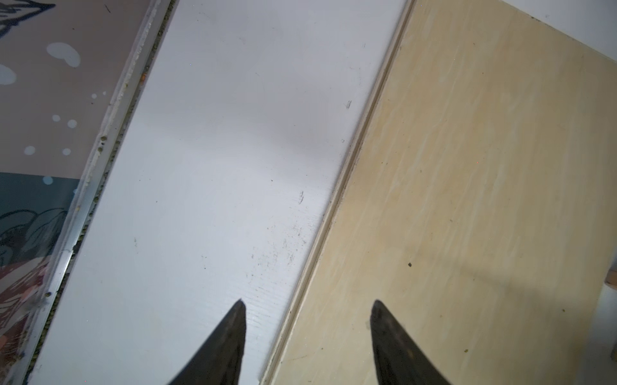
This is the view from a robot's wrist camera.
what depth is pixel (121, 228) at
21.3 centimetres
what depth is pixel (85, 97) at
23.0 centimetres
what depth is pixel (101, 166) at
25.7 centimetres
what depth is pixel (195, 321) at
21.5 centimetres
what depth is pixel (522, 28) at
24.2 centimetres
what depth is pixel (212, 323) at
21.6 centimetres
